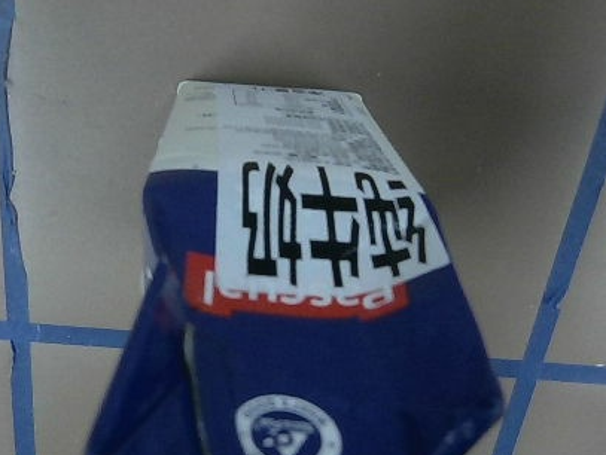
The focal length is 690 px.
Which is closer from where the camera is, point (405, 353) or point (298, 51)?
point (405, 353)

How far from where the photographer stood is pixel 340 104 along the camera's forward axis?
0.247m

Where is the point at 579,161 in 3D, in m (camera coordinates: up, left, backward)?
(0.027, -0.112, -0.291)

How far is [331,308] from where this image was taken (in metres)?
0.140

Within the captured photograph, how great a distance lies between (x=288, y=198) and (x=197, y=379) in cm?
5.9

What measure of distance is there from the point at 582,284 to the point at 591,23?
4.42 inches

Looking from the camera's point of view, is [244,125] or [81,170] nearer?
[244,125]

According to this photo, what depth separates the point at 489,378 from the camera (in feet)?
0.415

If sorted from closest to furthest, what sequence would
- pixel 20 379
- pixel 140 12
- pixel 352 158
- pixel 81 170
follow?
pixel 352 158
pixel 140 12
pixel 81 170
pixel 20 379

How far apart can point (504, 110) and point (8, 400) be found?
10.15 inches

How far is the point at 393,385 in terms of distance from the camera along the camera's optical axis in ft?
0.406

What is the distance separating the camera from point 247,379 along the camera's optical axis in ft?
0.392

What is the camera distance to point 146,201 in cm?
16.0

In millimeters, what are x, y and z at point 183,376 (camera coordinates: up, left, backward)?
(-26, 20, -117)

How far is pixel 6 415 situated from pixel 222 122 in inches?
8.12

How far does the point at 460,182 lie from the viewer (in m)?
0.291

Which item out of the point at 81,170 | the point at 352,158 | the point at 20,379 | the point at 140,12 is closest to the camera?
the point at 352,158

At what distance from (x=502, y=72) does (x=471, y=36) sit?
0.019 meters

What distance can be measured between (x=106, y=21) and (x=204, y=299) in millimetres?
161

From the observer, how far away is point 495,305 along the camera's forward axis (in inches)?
12.46

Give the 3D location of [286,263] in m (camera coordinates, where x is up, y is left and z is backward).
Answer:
(-0.008, 0.004, -0.148)

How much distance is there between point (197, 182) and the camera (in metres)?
0.164

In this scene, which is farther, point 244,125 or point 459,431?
point 244,125
